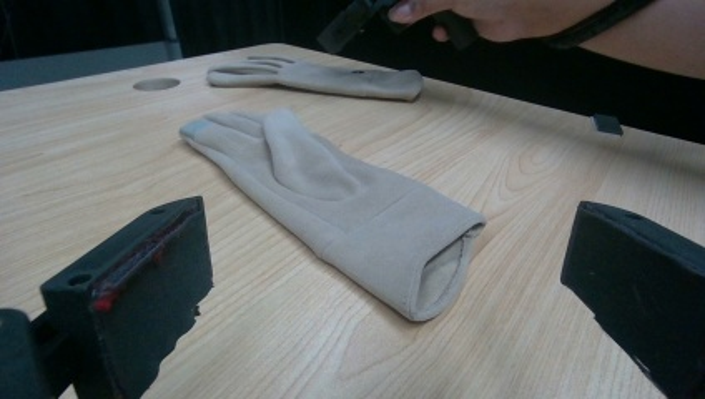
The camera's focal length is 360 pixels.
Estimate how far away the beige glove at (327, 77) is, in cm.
42.3
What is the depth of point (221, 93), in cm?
39.5
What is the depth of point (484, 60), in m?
0.453
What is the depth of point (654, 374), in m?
0.067
